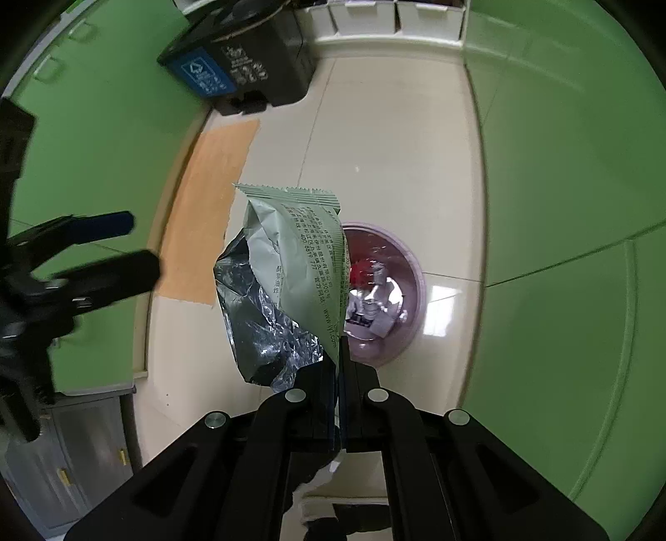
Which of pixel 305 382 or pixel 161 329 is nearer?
pixel 305 382

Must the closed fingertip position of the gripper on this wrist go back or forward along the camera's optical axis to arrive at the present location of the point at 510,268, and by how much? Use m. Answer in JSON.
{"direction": "forward", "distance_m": 0.202}

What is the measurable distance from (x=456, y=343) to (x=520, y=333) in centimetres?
23.6

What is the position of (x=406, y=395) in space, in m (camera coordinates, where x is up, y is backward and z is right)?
(-0.245, -0.503, 0.155)

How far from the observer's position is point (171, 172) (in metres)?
0.68

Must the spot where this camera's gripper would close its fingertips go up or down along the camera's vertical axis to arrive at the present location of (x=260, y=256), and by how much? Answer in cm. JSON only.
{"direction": "up", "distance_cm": 4.7}

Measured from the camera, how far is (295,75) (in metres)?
0.58

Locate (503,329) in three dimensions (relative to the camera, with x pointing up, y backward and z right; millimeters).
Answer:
(-72, -325, 258)

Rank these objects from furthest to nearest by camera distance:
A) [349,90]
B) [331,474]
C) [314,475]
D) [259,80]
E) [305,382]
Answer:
[349,90] → [259,80] → [331,474] → [314,475] → [305,382]

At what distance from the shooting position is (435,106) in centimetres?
56.4

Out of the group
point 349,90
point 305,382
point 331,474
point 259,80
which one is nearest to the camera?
point 305,382

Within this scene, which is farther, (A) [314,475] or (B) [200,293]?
(B) [200,293]

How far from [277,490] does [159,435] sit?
1.02 metres

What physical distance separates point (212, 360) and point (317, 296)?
0.66 metres

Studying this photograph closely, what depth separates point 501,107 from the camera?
325 millimetres

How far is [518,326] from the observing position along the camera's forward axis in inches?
10.90

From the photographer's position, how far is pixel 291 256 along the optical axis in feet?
0.29

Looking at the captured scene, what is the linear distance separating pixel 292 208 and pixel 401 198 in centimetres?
51.7

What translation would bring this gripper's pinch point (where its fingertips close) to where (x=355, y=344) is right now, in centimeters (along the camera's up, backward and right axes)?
(-8.7, -36.9, 3.9)

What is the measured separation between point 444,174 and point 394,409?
61.1cm

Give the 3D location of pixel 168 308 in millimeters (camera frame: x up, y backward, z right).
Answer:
(-82, -679, -523)

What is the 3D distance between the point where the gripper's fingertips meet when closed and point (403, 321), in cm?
34.5

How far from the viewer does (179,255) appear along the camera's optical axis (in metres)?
0.69

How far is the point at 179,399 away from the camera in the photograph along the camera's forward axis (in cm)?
64.0

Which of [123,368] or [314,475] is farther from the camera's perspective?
[123,368]

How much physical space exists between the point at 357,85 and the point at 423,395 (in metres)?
0.89

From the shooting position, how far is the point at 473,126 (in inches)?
21.01
